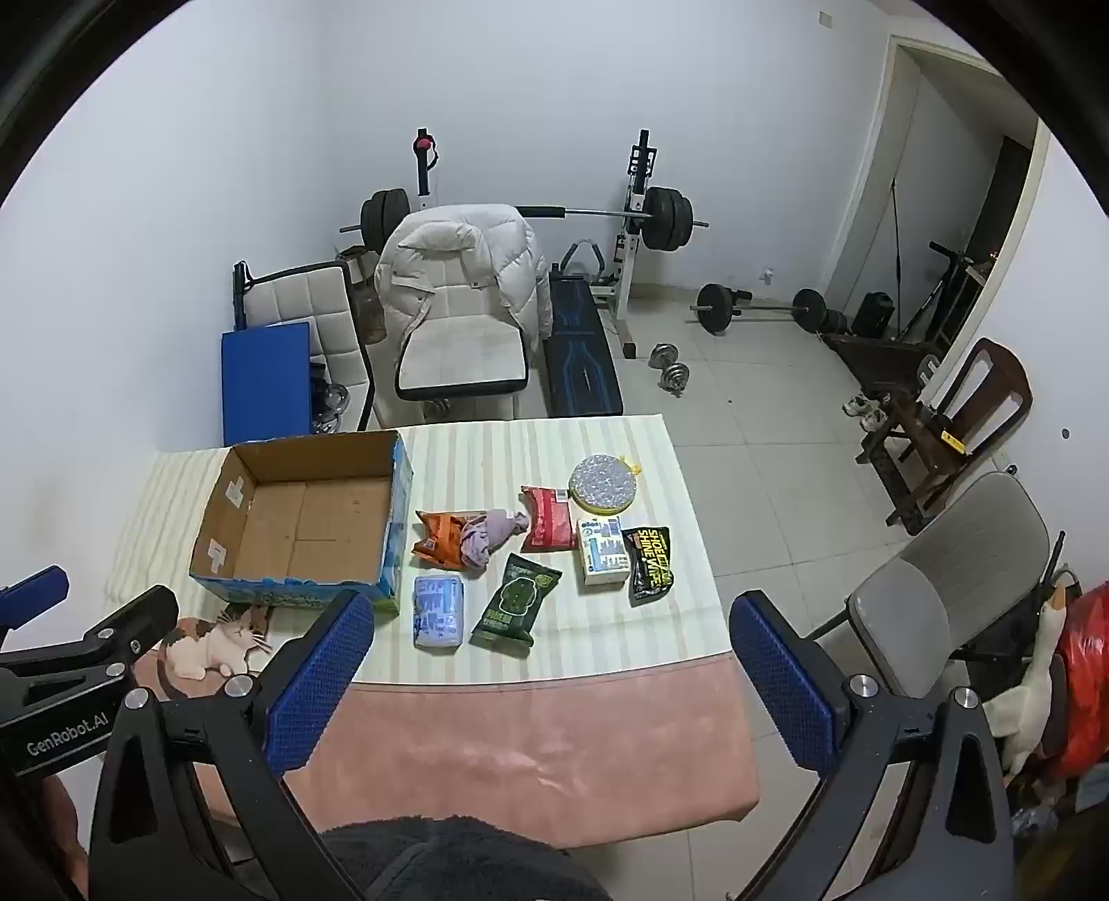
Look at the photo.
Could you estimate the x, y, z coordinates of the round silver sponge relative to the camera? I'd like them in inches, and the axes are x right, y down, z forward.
(3.4, 1.0, 27.0)
